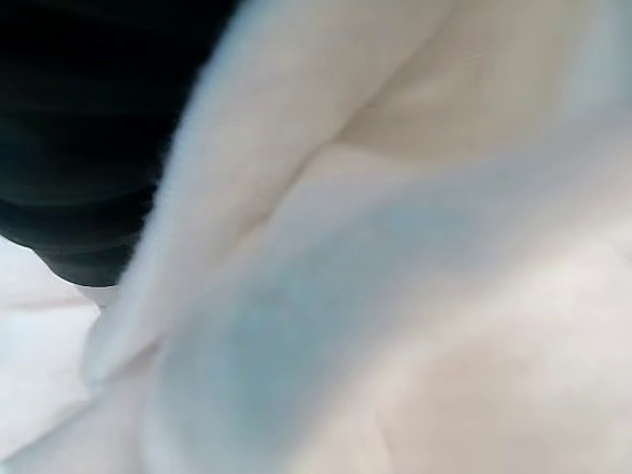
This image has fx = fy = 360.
Question: What's the depth to pixel 223,86? I need it in inches.
Answer: Around 2.0 inches.

Question: Depth to pixel 286,310, please. I need it in inches.
Answer: Around 2.4 inches.

Question: Does the gap between the lens and pixel 626,291 exceed 1 inch?
Answer: Yep.

Question: Estimate the true distance between pixel 626,291 and pixel 450,409. I need it in inches.
Answer: Around 1.4 inches.

Question: Estimate the real-world distance between pixel 189,140 and pixel 223,86. I need it in inches.
Answer: Around 0.4 inches.

